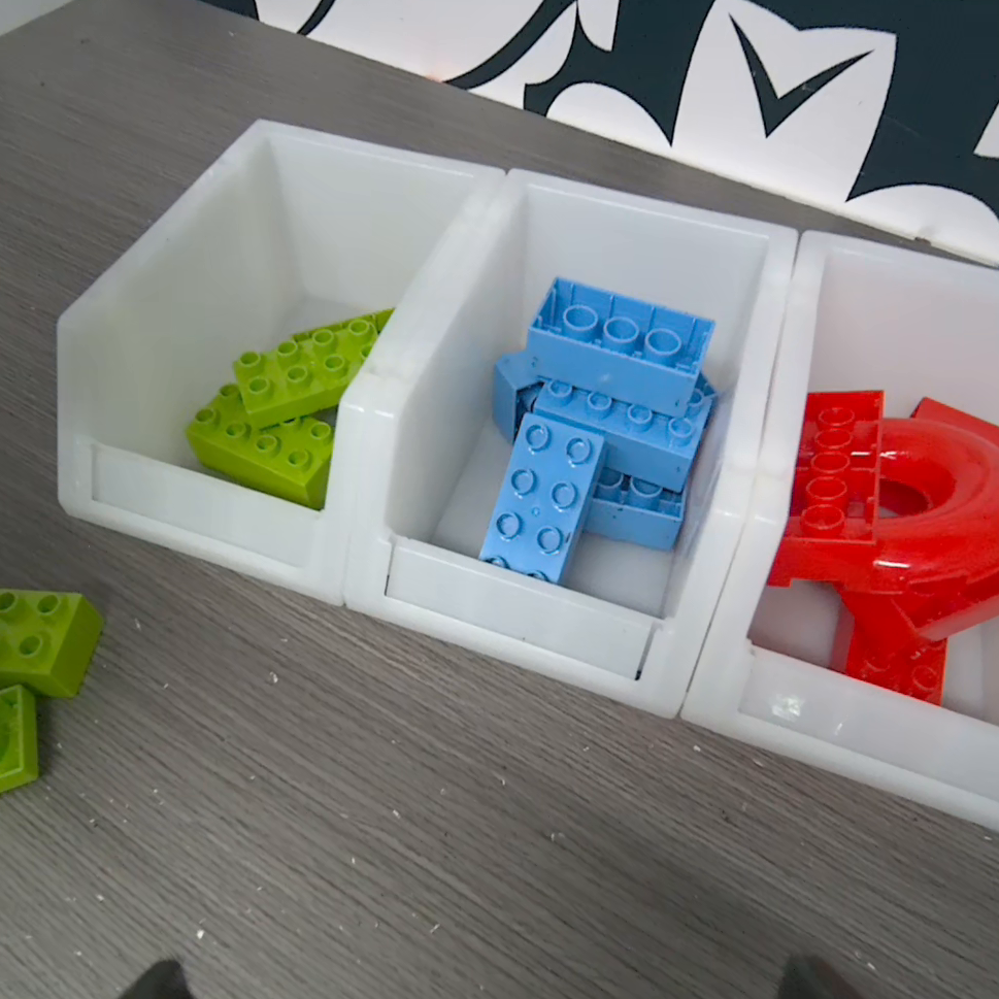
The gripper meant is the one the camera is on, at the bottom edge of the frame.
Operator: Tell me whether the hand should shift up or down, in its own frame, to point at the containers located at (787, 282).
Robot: Up
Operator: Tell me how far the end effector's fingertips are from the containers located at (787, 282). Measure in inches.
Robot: 9.8 inches
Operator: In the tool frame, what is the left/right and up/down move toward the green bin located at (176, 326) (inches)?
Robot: Left: 5.0 inches / up: 2.0 inches
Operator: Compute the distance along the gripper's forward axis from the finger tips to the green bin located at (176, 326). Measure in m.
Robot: 0.243 meters
